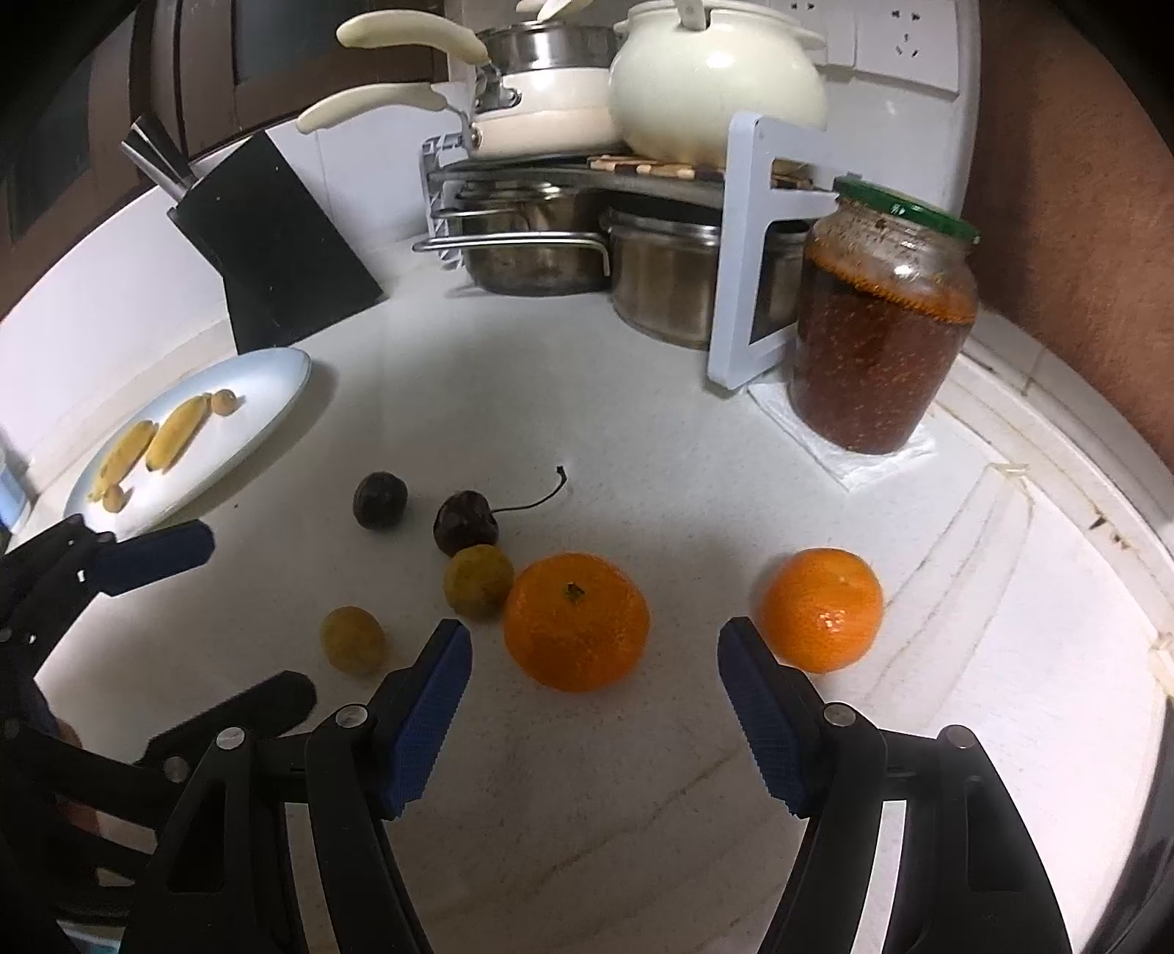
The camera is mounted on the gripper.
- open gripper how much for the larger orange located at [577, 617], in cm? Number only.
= 4.7
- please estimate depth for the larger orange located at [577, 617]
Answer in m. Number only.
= 0.132
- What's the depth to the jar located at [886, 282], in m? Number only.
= 0.157
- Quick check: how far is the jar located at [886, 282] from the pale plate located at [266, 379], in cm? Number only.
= 44.1
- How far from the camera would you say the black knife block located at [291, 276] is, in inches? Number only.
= 12.8
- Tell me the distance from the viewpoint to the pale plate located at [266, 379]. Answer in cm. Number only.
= 30.4
